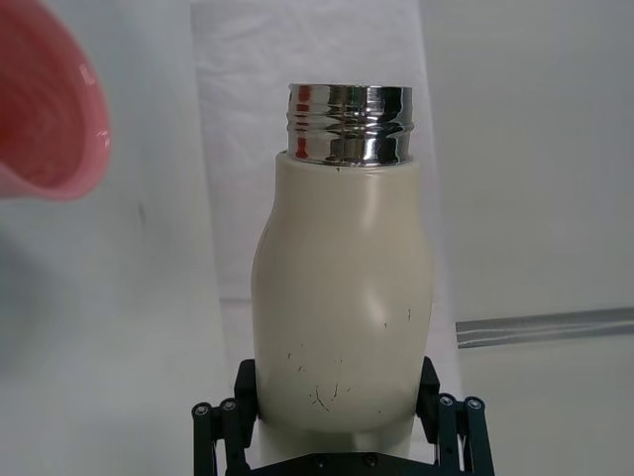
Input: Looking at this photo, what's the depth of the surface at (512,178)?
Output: 759 mm.
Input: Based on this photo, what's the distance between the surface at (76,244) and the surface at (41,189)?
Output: 147 mm.
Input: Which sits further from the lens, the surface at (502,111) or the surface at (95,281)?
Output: The surface at (502,111).
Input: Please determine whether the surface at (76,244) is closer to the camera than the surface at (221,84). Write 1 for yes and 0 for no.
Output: 1
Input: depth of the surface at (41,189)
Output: 123 mm.
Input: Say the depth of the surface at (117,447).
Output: 267 mm.
